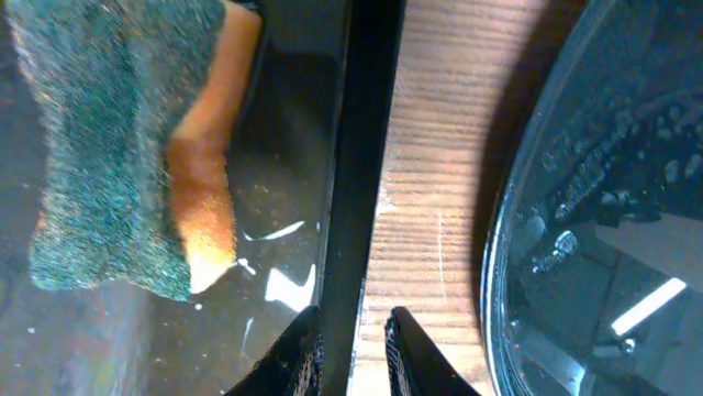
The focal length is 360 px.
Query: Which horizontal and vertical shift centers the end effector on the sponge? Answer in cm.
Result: Left 6.5 centimetres; up 6.1 centimetres.
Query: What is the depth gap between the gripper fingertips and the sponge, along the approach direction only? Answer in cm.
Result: About 4.2 centimetres.
